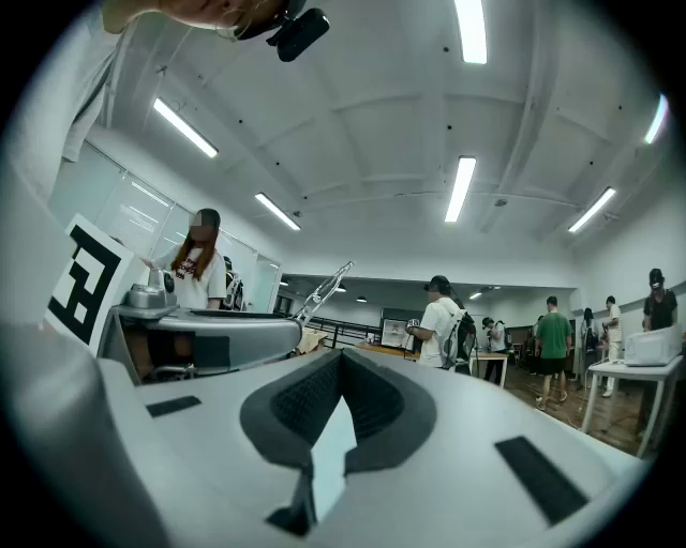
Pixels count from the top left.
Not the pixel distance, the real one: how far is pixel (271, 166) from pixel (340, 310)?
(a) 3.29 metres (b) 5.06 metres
b

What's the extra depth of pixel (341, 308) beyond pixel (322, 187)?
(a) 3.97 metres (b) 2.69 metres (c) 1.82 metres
b

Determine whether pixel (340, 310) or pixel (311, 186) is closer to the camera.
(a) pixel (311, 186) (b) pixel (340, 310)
a

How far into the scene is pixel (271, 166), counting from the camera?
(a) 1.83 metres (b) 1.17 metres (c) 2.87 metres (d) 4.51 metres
c

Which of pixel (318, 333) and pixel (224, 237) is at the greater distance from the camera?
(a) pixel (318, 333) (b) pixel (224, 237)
b

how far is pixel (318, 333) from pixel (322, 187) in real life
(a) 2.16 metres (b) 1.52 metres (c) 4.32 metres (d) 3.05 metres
d

